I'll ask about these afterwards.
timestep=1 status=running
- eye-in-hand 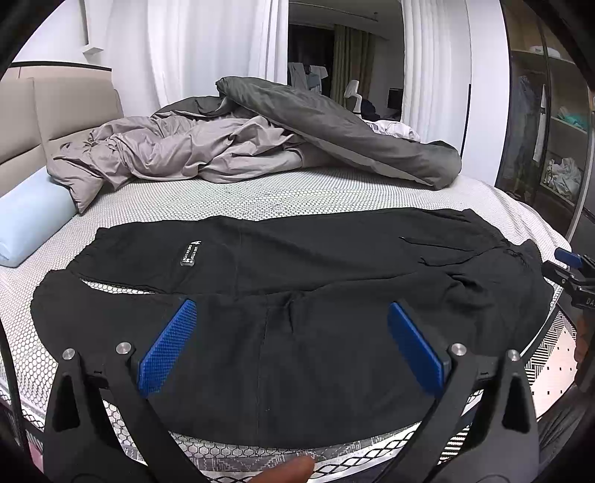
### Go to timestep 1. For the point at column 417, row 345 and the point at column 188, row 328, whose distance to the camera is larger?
point at column 188, row 328

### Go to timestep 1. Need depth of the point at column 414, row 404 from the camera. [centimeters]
16.8

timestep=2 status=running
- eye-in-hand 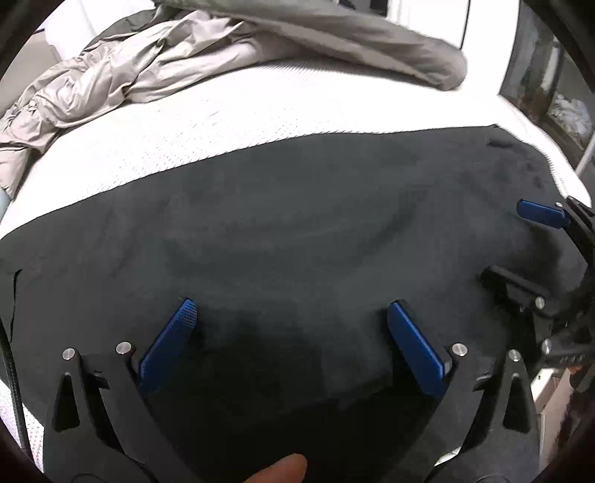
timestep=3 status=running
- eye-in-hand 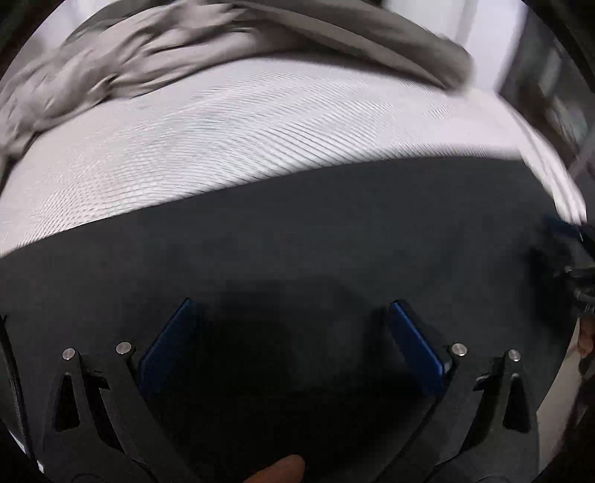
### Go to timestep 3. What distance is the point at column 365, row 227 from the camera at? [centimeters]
17.5

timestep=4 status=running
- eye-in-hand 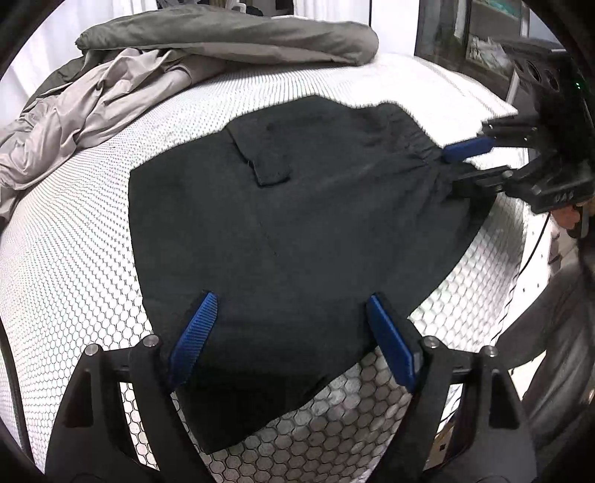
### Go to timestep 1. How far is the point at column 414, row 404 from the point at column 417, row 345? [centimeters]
17.3

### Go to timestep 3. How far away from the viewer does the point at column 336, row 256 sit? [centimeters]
16.1

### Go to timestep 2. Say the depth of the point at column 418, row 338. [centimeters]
7.8

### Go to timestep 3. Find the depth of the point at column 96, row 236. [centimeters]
16.3

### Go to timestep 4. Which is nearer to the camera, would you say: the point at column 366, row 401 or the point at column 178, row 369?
point at column 178, row 369

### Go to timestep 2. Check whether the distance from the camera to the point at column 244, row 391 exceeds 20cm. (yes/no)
No

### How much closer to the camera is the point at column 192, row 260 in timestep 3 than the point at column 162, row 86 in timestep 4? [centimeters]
27.6

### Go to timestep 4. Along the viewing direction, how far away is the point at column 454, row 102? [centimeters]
43.1

